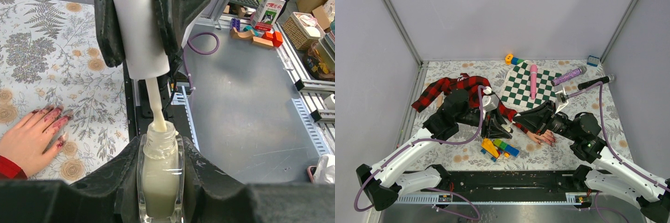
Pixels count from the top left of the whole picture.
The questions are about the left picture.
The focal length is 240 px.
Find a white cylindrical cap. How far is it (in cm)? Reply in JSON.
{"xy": [142, 31], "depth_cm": 8.3}
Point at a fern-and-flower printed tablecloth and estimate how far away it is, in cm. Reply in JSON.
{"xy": [11, 48], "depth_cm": 53.5}
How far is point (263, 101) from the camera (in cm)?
66.7
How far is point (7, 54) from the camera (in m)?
0.52
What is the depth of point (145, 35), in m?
0.08
